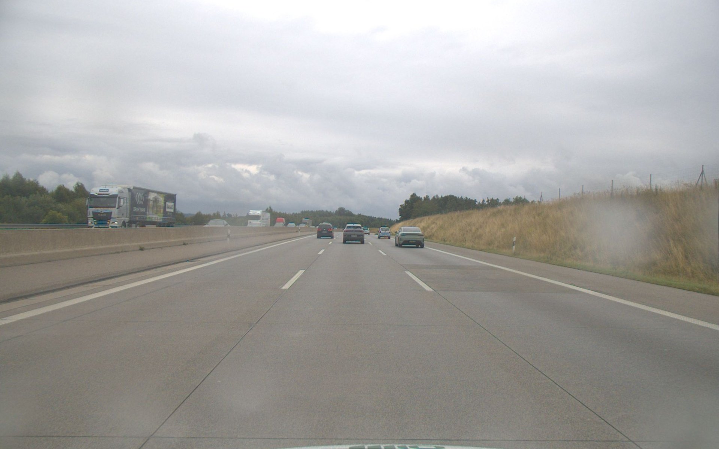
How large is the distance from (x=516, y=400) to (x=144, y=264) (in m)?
17.5

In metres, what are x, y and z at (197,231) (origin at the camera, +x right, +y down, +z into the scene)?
(-9.67, 0.60, 34.81)

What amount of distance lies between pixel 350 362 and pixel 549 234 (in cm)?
3680

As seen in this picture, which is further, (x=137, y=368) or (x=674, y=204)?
(x=674, y=204)

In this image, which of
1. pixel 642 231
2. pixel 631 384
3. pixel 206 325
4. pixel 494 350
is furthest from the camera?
pixel 642 231

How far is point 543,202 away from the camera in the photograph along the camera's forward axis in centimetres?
5352

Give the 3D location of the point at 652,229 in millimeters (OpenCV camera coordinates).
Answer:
(13426, 383, 28285)

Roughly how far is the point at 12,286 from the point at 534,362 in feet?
37.0

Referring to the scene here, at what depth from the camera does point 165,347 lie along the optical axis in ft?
24.3

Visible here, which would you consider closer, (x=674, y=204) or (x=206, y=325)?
(x=206, y=325)

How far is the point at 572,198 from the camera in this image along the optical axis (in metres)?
45.2

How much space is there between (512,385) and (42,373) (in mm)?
4681

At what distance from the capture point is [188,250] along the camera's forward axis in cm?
2898

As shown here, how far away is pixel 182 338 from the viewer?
7.93m

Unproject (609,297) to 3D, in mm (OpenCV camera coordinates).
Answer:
(5493, 1637, 13584)

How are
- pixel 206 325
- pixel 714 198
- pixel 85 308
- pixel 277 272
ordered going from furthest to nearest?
1. pixel 714 198
2. pixel 277 272
3. pixel 85 308
4. pixel 206 325

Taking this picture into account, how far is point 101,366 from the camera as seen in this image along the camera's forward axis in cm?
659

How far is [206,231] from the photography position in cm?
3705

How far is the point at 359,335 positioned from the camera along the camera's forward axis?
8443mm

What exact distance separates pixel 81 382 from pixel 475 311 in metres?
7.03

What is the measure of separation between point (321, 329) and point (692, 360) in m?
4.82

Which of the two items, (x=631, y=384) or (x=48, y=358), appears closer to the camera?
(x=631, y=384)

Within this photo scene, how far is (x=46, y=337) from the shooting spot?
7.97 meters
